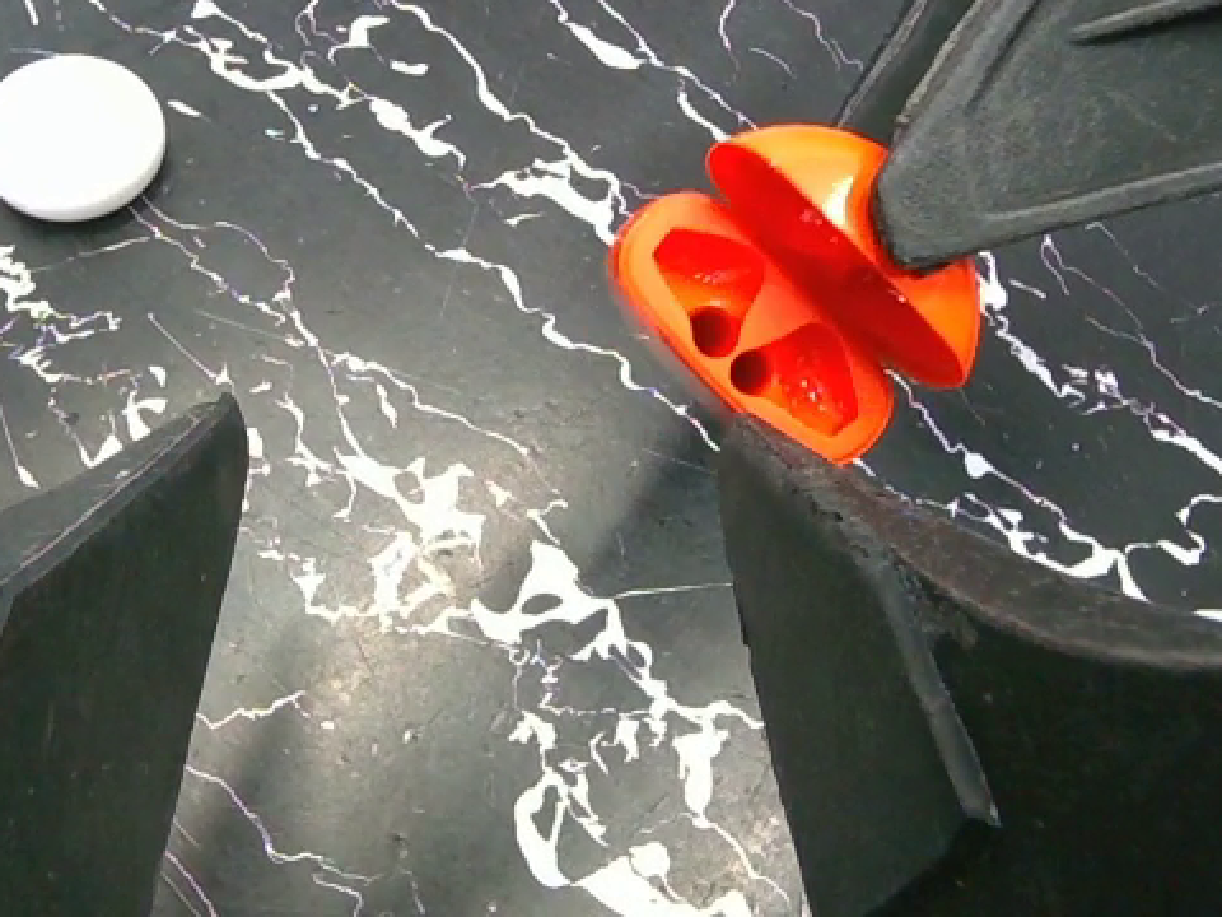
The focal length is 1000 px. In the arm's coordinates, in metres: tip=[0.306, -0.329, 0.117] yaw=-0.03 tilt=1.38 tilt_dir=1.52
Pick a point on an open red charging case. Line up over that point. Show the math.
Open red charging case: at (790, 294)
Going straight down, the gripper lands at: (427, 599)
Error right in the image ≈ 0.044 m
Error up in the image ≈ 0.018 m
Image right, in the arm's axes = (cos(yaw), sin(yaw)) = (cos(-0.03), sin(-0.03)) = (1.000, -0.030)
Image up, in the arm's axes = (-sin(yaw), cos(yaw)) = (0.030, 1.000)
Move = error right × image right + error up × image up = 0.044 × (1.000, -0.030) + 0.018 × (0.030, 1.000) = (0.045, 0.017) m
New position = tip + move = (0.306, -0.329) + (0.045, 0.017) = (0.351, -0.312) m
Length of the move = √(0.045² + 0.017²) = 0.048 m
Lined up before the move (within 0.02 m)? 0.048 ≥ 0.02, so no
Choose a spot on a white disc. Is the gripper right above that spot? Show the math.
White disc: at (70, 136)
Going straight down, the gripper lands at: (427, 599)
Error right in the image ≈ -0.103 m
Error up in the image ≈ 0.116 m
Image right, in the arm's axes = (cos(yaw), sin(yaw)) = (cos(-0.03), sin(-0.03)) = (1.000, -0.030)
Image up, in the arm's axes = (-sin(yaw), cos(yaw)) = (0.030, 1.000)
Move = error right × image right + error up × image up = -0.103 × (1.000, -0.030) + 0.116 × (0.030, 1.000) = (-0.100, 0.119) m
New position = tip + move = (0.306, -0.329) + (-0.100, 0.119) = (0.206, -0.210) m
Length of the move = √((-0.100)² + 0.119²) = 0.155 m
Lined up (within 0.02 m)? 0.155 ≥ 0.02, so no
